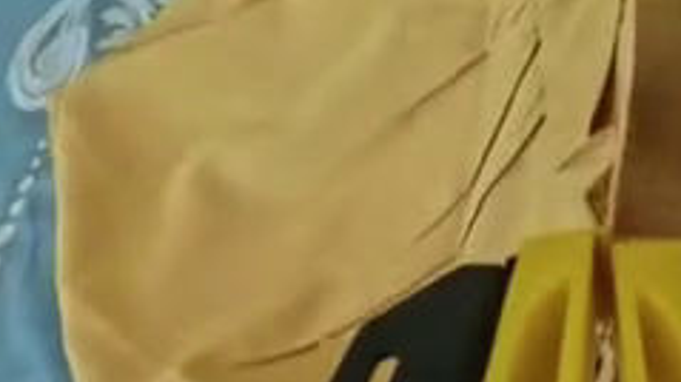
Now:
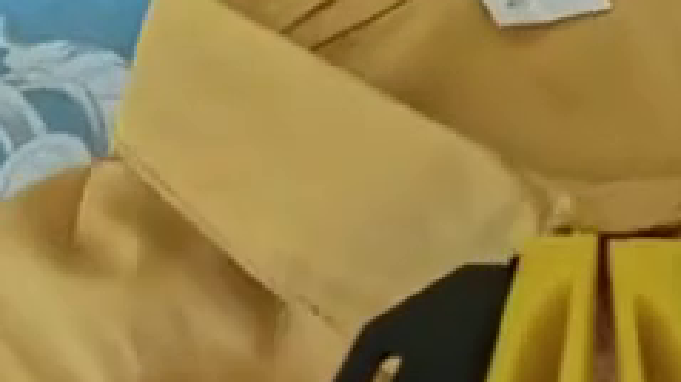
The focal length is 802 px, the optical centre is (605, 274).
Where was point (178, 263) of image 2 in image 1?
out of view
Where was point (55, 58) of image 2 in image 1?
out of view
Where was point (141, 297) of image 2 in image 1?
out of view
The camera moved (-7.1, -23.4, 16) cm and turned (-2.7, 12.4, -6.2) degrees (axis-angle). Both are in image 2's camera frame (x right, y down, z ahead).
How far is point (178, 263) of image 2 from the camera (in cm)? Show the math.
Match in image 1: out of view, so can't triangulate
Depth: about 20.5 cm
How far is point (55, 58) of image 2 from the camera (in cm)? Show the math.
Match in image 1: out of view, so can't triangulate
Depth: about 26.0 cm
